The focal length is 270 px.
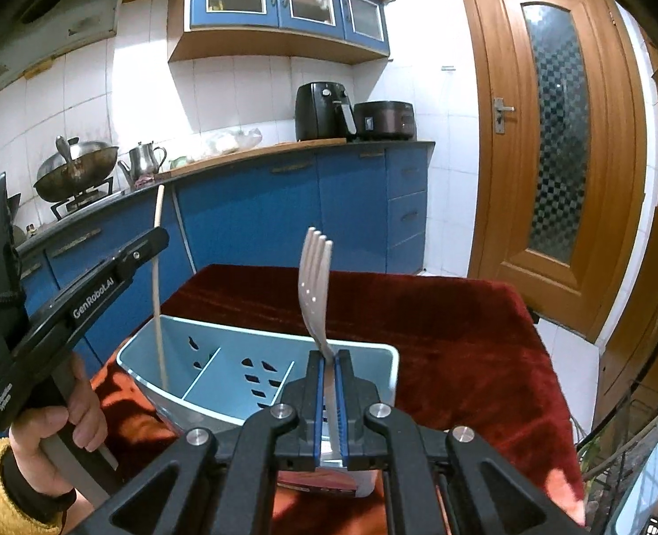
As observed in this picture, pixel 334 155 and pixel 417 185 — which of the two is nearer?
pixel 334 155

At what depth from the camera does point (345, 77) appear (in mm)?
1381

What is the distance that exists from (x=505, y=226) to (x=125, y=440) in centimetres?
150.3

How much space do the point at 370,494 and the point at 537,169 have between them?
4.419 ft

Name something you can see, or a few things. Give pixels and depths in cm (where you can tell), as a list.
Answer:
- chopstick (156, 293)
- kettle (146, 158): 79.5 cm
- dark red cloth (459, 336): 28.6 cm
- light blue utensil caddy (220, 336): 18.1 cm
- wooden door (556, 136)
- wok (75, 168)

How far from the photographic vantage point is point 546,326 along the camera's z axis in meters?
1.03

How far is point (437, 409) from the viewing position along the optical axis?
20.7 centimetres

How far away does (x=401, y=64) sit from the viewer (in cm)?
116.3

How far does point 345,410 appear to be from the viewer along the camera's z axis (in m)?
0.08

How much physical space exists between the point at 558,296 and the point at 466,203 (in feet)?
2.25

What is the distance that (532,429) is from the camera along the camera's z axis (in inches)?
6.32

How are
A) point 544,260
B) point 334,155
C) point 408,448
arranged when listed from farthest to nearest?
point 544,260 > point 334,155 > point 408,448

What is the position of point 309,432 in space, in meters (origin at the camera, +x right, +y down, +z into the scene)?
(-0.006, 0.049, 0.070)

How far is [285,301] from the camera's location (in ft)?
1.26

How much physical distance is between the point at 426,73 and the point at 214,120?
1079 millimetres

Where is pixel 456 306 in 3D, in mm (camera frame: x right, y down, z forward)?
(172, 50, 335)

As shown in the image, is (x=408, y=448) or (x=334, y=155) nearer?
(x=408, y=448)

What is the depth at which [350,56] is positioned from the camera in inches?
46.60
